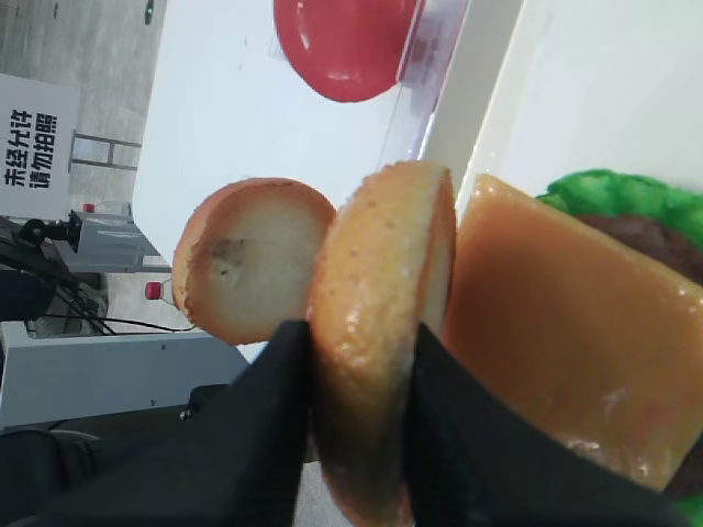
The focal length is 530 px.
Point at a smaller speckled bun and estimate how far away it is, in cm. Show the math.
Pixel: (249, 242)
Endpoints: (223, 340), (271, 177)
Size in pixels = sqrt((271 - 223)**2 + (340 - 177)**2) = 170 px
Real size ~ 8.8 cm
Depth = focal length * real size / size in pixels = 530 * 8.8 / 170 = 27.4 cm
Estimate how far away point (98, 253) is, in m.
1.19
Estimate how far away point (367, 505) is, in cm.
11.4
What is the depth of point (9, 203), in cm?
268.4
